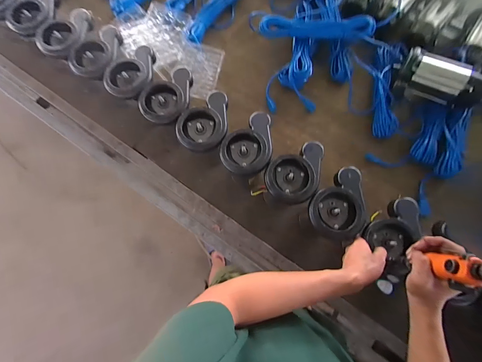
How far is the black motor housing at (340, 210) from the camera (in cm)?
57.5
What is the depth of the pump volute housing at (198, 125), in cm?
63.0
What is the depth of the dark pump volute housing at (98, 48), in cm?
71.1
